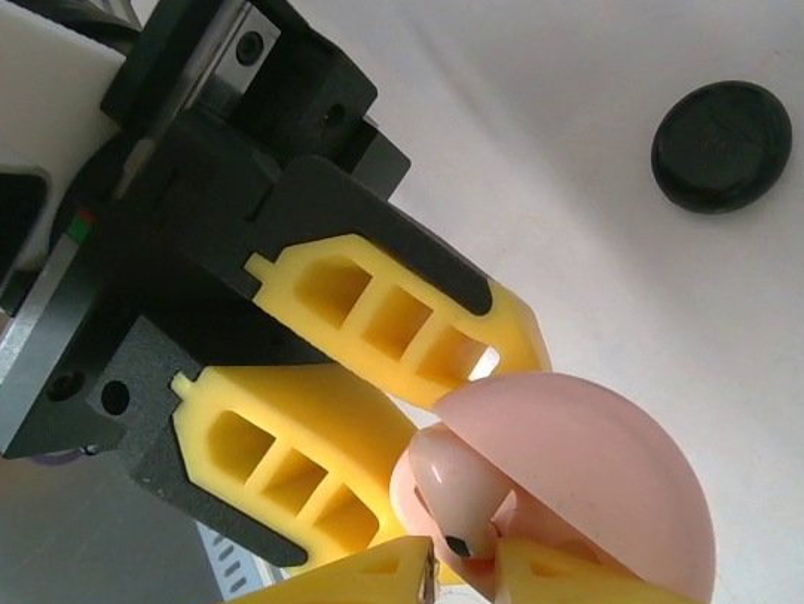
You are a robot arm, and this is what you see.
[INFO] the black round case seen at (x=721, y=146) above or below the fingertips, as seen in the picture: above
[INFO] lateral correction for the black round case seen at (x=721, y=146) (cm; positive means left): -9.5
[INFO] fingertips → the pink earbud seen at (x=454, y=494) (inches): 0.7
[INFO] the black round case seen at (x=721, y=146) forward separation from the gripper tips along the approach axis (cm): 15.8
